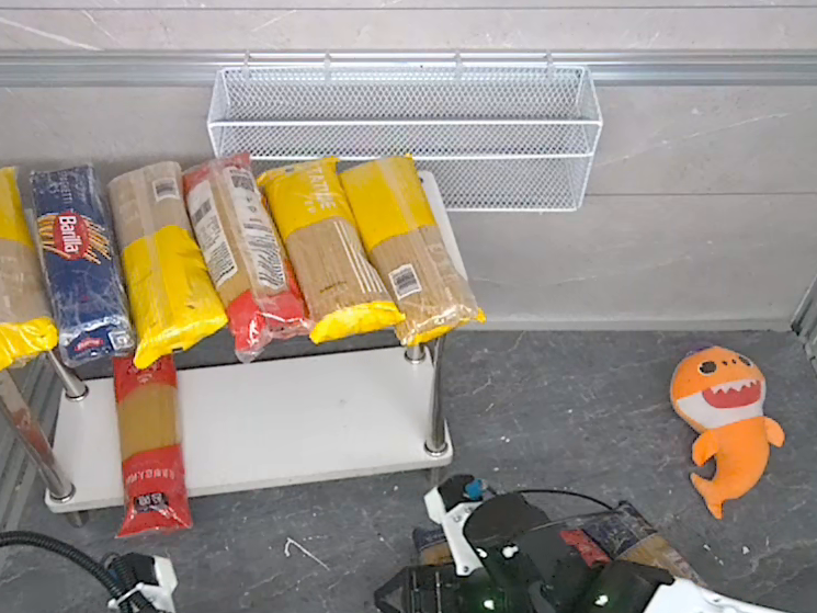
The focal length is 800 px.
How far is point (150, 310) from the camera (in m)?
0.722
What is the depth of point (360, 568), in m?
0.980
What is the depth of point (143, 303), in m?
0.730
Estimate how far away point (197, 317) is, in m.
0.717
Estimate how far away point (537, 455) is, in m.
1.087
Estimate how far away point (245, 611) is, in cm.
94.0
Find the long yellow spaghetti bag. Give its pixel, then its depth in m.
(11, 322), 0.698 m
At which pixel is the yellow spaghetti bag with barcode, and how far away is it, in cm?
(424, 284), 73.9 cm
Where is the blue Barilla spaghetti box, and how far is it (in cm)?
(90, 305), 70.9 cm
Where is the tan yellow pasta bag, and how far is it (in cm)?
(173, 297), 72.9 cm
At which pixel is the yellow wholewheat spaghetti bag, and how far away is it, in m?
(331, 259), 0.762 m
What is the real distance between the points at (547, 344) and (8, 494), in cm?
79.5
